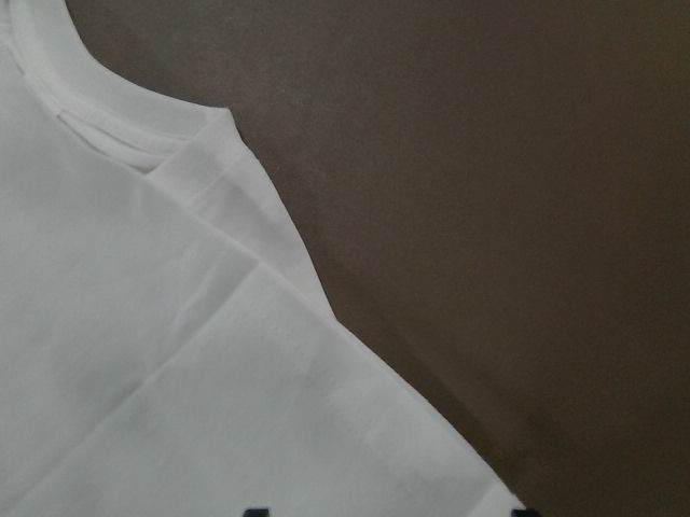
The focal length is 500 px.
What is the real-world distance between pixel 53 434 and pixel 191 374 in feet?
0.19

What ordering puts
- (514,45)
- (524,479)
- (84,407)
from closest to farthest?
(524,479), (84,407), (514,45)

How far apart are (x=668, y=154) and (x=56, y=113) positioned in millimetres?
259

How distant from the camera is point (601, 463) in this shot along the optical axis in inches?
6.54

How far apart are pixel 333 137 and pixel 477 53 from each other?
0.07 m

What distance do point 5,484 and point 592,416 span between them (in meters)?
0.21

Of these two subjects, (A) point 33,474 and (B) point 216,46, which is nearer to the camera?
(A) point 33,474

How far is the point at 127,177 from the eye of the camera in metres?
0.21

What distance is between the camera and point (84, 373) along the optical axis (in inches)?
7.65

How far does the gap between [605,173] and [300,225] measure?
0.12m

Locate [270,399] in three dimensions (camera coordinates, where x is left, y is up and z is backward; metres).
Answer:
(0.028, -0.052, -0.183)

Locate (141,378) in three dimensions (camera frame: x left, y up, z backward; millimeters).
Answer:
(78, -47, -191)

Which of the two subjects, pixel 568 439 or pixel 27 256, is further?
pixel 27 256

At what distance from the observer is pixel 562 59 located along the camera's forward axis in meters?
0.21

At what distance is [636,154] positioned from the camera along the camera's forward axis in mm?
193

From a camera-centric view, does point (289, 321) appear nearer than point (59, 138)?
Yes

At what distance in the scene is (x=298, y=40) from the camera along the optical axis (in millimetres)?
225

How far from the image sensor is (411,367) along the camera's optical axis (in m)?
0.18

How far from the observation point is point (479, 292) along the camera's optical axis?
0.19m

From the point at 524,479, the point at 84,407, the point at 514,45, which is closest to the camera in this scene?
the point at 524,479

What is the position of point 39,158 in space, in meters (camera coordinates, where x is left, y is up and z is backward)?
(0.135, 0.043, -0.218)

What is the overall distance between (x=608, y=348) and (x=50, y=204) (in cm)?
22.9

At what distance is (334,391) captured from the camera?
0.18 meters
